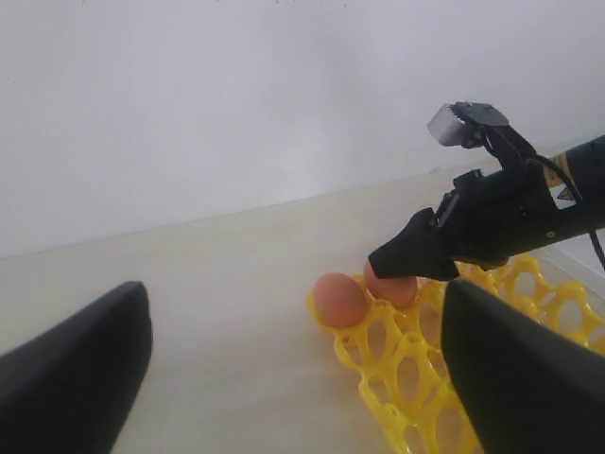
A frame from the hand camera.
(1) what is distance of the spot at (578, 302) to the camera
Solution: Roughly 39.1 centimetres
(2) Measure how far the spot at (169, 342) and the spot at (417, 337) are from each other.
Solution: Roughly 24.2 centimetres
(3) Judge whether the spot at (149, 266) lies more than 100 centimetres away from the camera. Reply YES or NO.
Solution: NO
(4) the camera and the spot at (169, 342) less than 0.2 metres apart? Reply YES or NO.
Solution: NO
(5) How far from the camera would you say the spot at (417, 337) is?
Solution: Roughly 34.9 centimetres
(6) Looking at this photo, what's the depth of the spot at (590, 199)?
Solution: Roughly 28.8 centimetres
